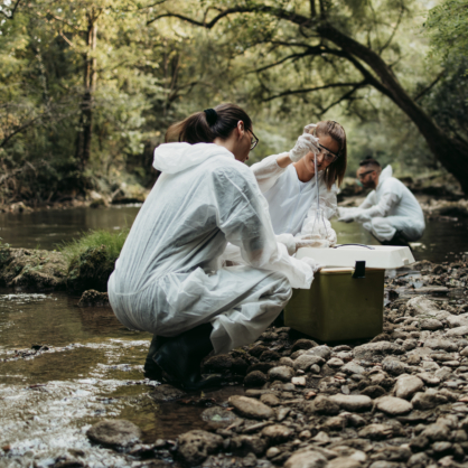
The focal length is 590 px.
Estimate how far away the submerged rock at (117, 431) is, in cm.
226.6
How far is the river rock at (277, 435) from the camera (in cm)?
229.5
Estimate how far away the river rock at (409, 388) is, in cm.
271.3
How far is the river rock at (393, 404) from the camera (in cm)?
254.1
